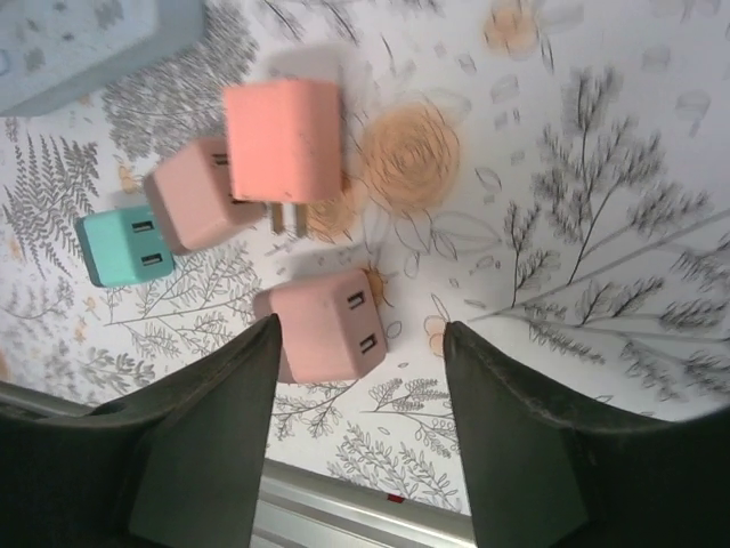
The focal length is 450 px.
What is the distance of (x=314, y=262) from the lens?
19.8 cm

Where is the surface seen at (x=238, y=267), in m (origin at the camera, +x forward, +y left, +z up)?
(0.225, 0.064, 0.002)

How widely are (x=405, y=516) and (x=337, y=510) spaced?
44 millimetres

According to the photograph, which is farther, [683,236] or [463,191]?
[463,191]

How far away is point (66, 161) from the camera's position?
28.6cm

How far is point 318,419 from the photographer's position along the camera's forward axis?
0.222 meters

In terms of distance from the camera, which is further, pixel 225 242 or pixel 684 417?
pixel 225 242

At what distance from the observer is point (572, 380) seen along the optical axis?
0.152m

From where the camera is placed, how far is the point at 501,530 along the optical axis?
0.085m

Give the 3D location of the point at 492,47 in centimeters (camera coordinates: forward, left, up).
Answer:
(13.9, -3.9, 7.0)

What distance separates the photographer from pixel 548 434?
6.2 centimetres

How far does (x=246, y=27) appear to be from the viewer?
18.6 centimetres

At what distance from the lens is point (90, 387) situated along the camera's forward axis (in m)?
0.351

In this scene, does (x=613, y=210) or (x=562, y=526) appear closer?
(x=562, y=526)

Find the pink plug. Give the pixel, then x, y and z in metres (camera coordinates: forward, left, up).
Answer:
[327,333], at (0.169, 0.015, -0.023)

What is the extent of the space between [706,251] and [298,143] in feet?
0.421

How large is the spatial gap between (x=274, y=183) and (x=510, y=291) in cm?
9.2

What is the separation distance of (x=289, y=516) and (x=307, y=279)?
154 mm
